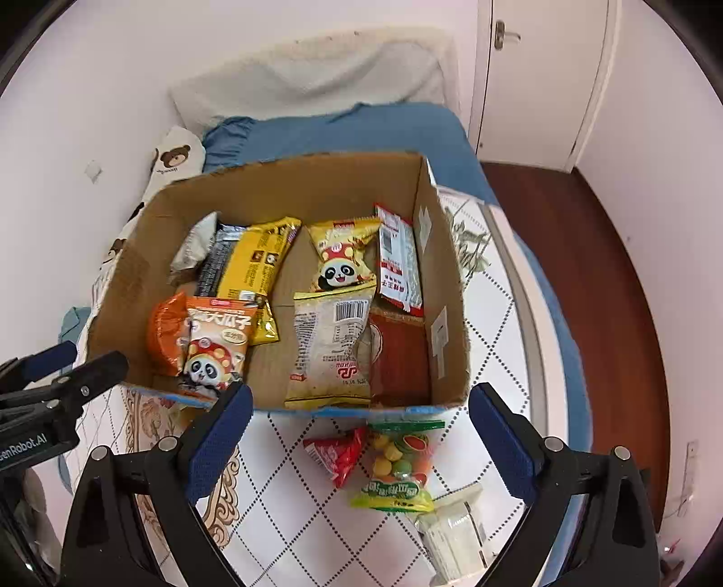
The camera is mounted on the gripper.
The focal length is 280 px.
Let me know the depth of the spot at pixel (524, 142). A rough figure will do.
approx. 140 cm
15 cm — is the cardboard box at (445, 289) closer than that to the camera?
no
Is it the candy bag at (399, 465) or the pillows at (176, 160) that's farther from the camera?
the pillows
